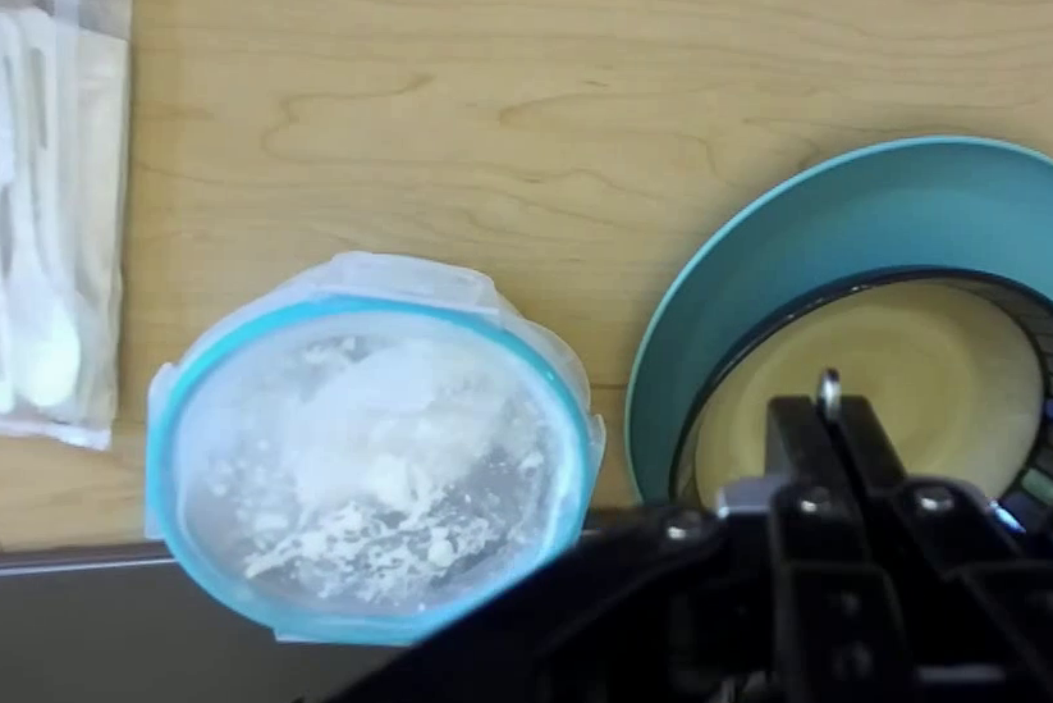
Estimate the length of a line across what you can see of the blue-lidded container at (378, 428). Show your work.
Real span ≈ 16.3 cm
Edge pixels: (185, 567), (552, 334)
Span in the image = √((552 − 185)² + (567 − 334)²) = 435 px
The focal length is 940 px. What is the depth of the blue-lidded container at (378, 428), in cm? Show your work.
Distance from the camera = focal length × real span ÷ span in the image = 940 × 16.3 ÷ 435 = 35.2 cm
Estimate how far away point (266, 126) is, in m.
0.364
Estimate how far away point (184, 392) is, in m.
0.319
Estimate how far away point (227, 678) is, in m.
0.472
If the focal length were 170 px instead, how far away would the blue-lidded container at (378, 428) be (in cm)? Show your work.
Distance from the camera = focal length × real span ÷ span in the image = 170 × 16.3 ÷ 435 = 6.4 cm
